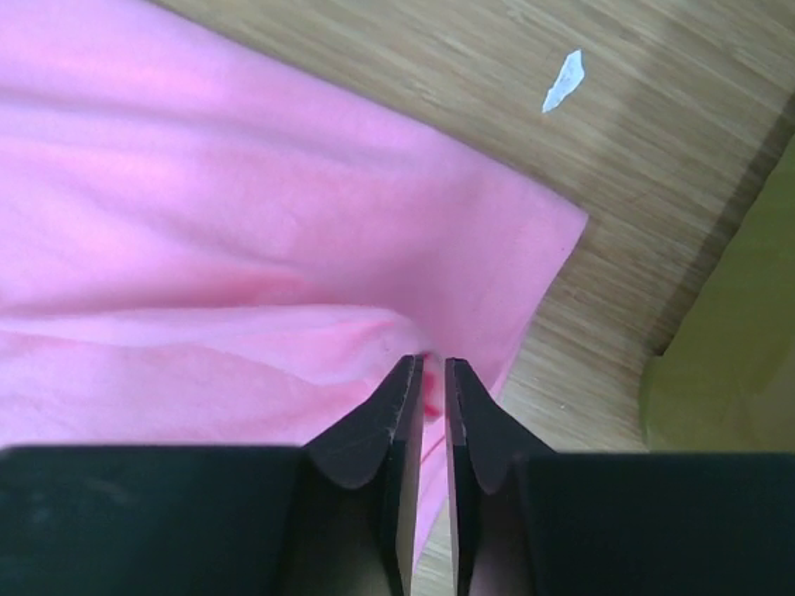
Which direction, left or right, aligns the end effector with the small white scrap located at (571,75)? right
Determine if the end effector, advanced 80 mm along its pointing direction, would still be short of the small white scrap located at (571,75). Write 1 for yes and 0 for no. 1
